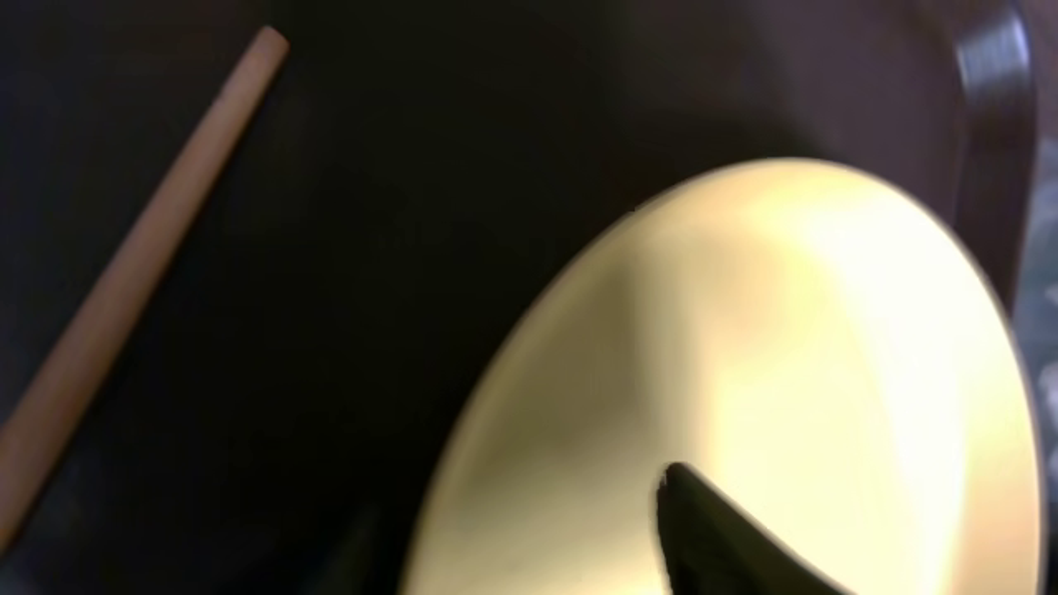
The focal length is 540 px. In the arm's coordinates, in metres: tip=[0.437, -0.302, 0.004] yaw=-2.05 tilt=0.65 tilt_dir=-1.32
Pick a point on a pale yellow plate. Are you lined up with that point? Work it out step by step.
Pale yellow plate: at (766, 341)
Spot straight below the gripper: (508, 475)
Offset right in the image ≈ 0.071 m
Offset up in the image ≈ 0.022 m
Image right, in the arm's axes = (cos(yaw), sin(yaw)) = (cos(-2.05), sin(-2.05)) = (-0.461, -0.887)
Image up, in the arm's axes = (-sin(yaw), cos(yaw)) = (0.887, -0.461)
Move = offset right · image right + offset up · image up = 0.071 · (-0.461, -0.887) + 0.022 · (0.887, -0.461) = (-0.013, -0.073) m
New position = tip + move = (0.437, -0.302) + (-0.013, -0.073) = (0.424, -0.375) m
Length of the move = √((-0.013)² + (-0.073)²) = 0.074 m
Lined up (within 0.02 m)? 0.074 ≥ 0.02, so no
